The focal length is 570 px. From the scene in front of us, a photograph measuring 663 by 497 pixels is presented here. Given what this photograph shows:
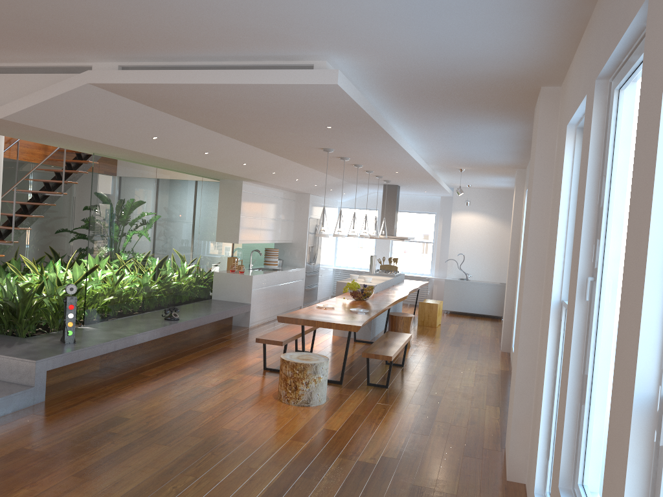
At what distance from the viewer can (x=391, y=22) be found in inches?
113

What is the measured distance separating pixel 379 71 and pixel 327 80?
1.56 feet

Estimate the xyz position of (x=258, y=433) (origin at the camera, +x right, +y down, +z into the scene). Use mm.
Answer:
(-570, 1452, 4495)

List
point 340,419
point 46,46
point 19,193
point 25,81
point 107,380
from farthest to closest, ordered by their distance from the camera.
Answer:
point 19,193 → point 107,380 → point 340,419 → point 25,81 → point 46,46

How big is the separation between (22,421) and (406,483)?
9.60 feet

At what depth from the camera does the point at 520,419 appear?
394 centimetres

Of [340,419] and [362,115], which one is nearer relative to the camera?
[362,115]

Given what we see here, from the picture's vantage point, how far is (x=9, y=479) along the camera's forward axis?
11.3 feet

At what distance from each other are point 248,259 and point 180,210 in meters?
2.54

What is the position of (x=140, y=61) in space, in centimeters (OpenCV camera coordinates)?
(-133, -130, 400)

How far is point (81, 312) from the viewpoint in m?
6.44

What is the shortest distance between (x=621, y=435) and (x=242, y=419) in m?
3.82

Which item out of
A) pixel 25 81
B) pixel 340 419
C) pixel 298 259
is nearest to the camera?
pixel 25 81

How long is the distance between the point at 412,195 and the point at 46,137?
30.4 feet

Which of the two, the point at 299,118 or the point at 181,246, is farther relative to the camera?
the point at 181,246

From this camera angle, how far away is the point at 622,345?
57.7 inches

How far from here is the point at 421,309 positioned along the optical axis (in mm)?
10301

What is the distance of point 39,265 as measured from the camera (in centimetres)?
790

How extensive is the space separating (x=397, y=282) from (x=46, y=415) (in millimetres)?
7056

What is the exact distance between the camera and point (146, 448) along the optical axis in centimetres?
407

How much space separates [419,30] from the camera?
2961 millimetres

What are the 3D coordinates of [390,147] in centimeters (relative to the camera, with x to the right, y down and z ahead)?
(62, -105, 599)
